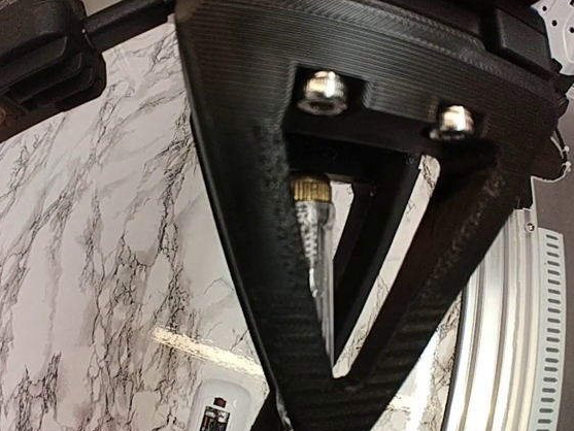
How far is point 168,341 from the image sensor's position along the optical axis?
0.303 meters

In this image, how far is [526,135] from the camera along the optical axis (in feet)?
0.156

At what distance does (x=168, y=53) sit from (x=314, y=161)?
53.2cm

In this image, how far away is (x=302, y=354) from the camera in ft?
0.173

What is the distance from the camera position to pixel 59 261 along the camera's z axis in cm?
34.9

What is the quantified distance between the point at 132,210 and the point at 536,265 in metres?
0.455

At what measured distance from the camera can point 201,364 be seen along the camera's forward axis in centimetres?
29.2

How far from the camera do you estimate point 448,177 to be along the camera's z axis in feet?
0.204

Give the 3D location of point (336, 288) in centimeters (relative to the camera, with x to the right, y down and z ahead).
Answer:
(1.4, 2.1, 9.7)

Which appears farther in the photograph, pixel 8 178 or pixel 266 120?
pixel 8 178

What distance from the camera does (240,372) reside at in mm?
287

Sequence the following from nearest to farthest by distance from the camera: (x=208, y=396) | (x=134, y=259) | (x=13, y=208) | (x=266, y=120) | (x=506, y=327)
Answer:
1. (x=266, y=120)
2. (x=208, y=396)
3. (x=506, y=327)
4. (x=134, y=259)
5. (x=13, y=208)

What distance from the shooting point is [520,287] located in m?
0.299

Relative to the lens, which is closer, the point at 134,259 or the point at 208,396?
the point at 208,396

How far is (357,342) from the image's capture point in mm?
292

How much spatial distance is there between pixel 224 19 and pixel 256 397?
301mm

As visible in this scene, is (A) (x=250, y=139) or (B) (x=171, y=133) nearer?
(A) (x=250, y=139)

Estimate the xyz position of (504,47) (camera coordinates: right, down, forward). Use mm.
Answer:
(35, -28, 45)

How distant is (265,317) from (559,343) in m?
0.374

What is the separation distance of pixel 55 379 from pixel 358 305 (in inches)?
14.14

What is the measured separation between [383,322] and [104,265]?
35.9 cm

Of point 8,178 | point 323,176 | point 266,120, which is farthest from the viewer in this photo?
point 8,178

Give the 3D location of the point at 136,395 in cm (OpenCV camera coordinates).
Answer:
(-14.4, 16.9, 27.9)
